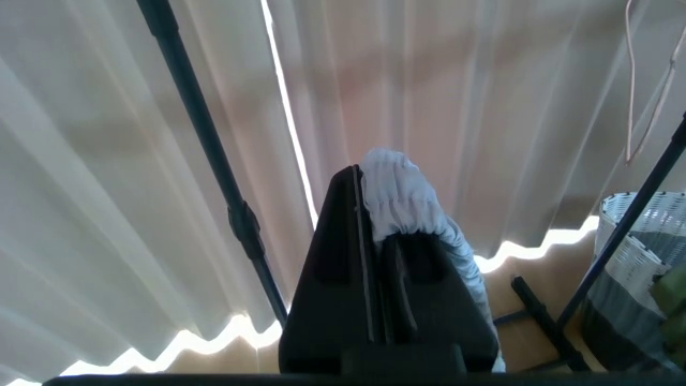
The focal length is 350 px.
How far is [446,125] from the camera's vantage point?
32.12 inches

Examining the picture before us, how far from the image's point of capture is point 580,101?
2.863ft

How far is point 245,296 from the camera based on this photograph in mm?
987

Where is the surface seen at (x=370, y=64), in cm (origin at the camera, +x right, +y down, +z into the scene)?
(6.0, -24.0, 66.6)

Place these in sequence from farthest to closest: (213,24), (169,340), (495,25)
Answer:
1. (169,340)
2. (495,25)
3. (213,24)

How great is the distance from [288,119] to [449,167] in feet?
1.46

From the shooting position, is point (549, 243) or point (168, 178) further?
point (549, 243)

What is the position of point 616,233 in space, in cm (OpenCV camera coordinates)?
(60.1, 9.3, 74.7)

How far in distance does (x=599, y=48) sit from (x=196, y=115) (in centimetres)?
90.0

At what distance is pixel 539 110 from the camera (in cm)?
85.7

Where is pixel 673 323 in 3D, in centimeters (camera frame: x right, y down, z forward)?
(65.9, 26.3, 68.2)

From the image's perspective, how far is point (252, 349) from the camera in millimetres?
1129

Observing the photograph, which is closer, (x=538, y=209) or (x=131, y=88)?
(x=131, y=88)

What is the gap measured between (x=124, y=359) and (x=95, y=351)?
9.2cm

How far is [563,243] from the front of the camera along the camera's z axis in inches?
50.67

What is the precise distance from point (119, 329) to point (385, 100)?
3.106ft

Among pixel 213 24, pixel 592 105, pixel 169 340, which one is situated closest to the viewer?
pixel 213 24

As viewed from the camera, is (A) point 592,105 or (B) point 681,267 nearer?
(B) point 681,267

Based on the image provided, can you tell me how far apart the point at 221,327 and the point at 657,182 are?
46.45 inches

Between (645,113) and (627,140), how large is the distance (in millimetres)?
86

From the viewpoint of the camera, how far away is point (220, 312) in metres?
1.08

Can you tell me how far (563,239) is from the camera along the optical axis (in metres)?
1.27

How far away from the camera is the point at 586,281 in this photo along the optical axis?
34.26 inches
